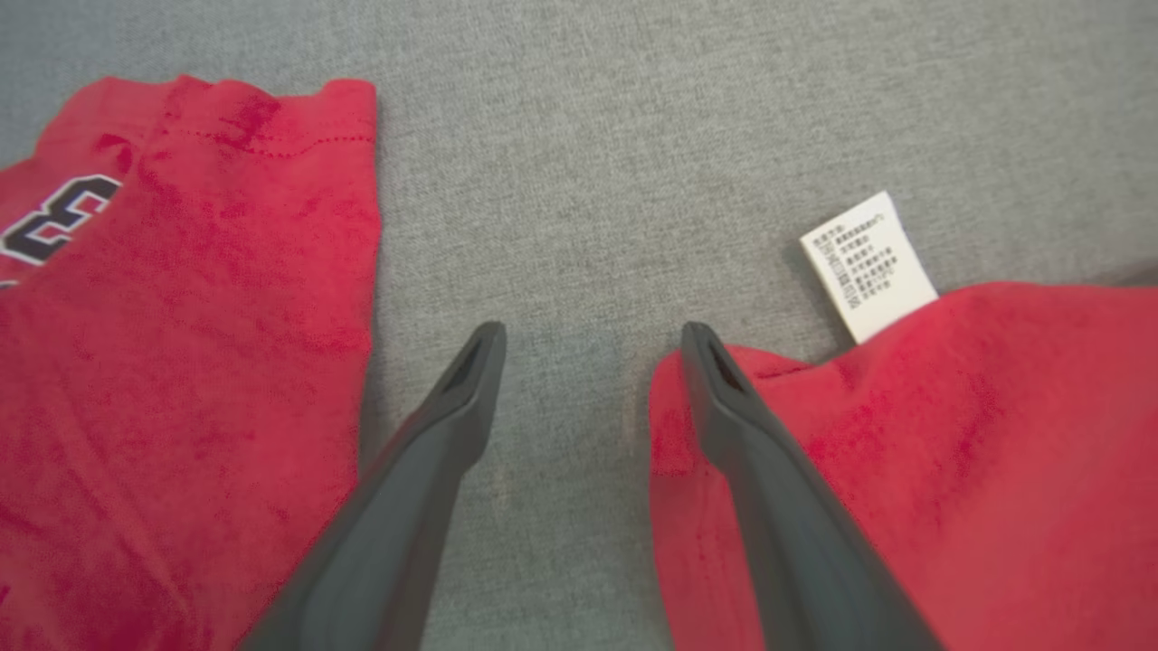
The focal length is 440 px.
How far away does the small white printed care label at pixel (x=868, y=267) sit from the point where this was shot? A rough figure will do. 4 in or so.
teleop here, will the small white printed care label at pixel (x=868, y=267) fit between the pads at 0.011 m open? No.
